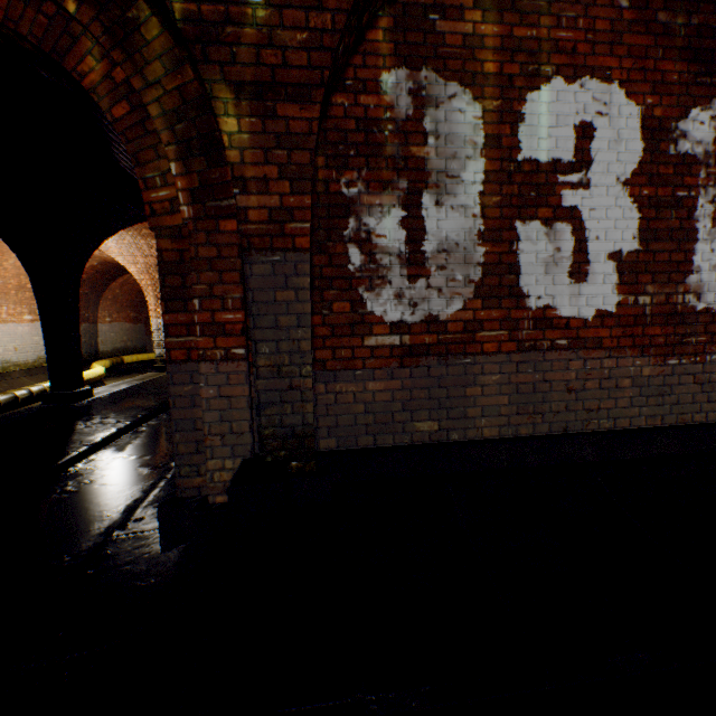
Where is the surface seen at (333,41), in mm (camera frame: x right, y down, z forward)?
(-151, -1985, 2248)

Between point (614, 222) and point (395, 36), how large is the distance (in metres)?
2.32

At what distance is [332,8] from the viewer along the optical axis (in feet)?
7.11

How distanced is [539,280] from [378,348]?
1491 millimetres

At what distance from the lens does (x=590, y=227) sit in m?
3.04

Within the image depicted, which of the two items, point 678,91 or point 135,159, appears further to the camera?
point 678,91

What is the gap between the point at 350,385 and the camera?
2.91 meters

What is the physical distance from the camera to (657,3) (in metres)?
2.93

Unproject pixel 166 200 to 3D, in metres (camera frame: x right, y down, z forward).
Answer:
(-1.41, -1.16, 2.64)

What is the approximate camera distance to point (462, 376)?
3.02 metres

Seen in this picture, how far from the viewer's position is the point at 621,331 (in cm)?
316

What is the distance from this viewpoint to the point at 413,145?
280cm

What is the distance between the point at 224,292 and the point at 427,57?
7.81ft

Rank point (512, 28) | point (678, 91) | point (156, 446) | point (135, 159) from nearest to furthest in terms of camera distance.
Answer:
1. point (135, 159)
2. point (512, 28)
3. point (678, 91)
4. point (156, 446)

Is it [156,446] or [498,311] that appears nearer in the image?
[498,311]

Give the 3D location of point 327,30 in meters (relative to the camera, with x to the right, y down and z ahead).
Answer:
(-0.19, -2.03, 2.22)

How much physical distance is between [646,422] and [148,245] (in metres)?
12.6

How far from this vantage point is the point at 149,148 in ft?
8.51

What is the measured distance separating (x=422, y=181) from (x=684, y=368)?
9.59 ft

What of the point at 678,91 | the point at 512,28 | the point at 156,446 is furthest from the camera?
the point at 156,446

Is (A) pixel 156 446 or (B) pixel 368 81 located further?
(A) pixel 156 446

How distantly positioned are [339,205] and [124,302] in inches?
798

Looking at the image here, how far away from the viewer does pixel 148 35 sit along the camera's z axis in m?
2.39
